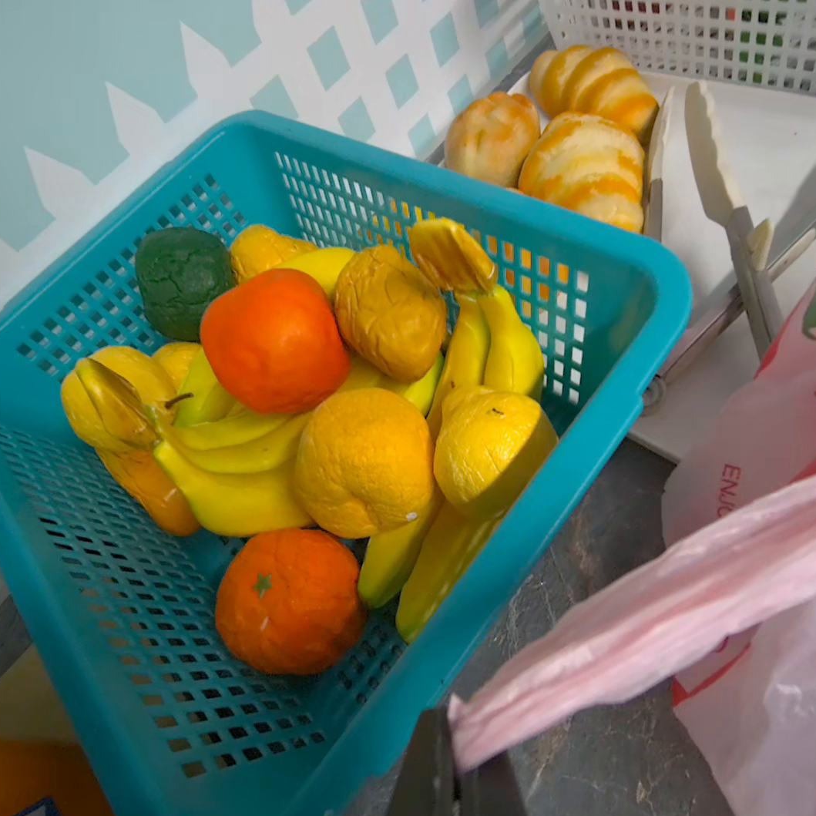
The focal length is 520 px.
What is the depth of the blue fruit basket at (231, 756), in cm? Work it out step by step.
Physical span ~ 26.7 cm
Edges: (67, 708), (449, 172)
Apparent span = sqrt((449 - 67)**2 + (708 - 172)**2) = 658 px
Depth = focal length * physical span / apparent span = 520 * 26.7 / 658 = 21.1 cm
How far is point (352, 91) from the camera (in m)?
0.43
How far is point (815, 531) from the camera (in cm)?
8.2
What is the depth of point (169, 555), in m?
0.30
